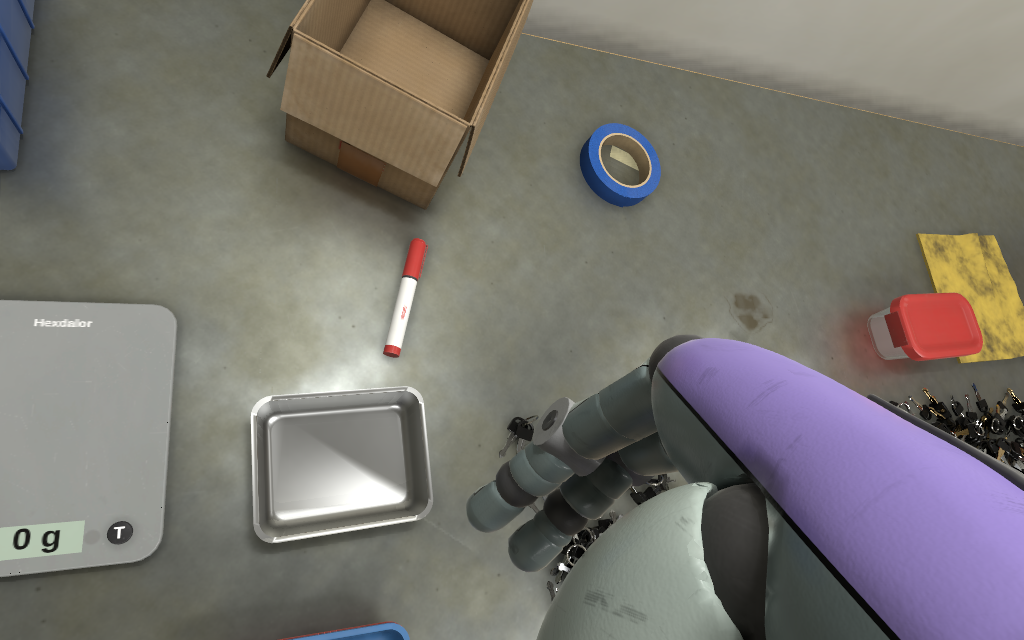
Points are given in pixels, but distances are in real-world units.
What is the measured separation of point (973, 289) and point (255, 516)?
1184 mm

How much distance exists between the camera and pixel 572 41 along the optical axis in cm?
89.9

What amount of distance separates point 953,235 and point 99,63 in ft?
4.27

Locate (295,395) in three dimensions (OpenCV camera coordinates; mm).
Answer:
(-197, 69, 543)

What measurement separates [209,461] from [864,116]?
3.851 feet

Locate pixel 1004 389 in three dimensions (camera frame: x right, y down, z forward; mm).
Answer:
(831, 117, 1006)

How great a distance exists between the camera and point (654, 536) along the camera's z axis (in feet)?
0.26

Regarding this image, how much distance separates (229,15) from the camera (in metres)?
0.67

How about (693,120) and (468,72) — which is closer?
(468,72)

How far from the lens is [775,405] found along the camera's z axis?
87 millimetres

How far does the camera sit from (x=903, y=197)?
1.05 metres

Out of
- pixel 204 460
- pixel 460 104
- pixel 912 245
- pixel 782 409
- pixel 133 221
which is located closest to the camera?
pixel 782 409

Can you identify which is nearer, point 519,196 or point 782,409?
point 782,409

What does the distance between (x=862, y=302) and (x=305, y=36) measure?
86.8 cm

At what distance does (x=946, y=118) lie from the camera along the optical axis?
1.20 metres

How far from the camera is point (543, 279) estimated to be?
0.73 meters

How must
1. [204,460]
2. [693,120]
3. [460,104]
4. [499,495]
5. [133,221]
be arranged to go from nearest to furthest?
1. [499,495]
2. [204,460]
3. [133,221]
4. [460,104]
5. [693,120]

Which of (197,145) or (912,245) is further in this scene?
(912,245)

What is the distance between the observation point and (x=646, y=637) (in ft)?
0.25

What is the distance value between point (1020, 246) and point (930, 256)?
29.3 centimetres

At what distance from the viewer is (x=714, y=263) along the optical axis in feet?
2.75

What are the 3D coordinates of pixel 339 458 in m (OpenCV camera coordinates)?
(-0.167, 0.134, 0.576)

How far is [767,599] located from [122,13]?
792mm
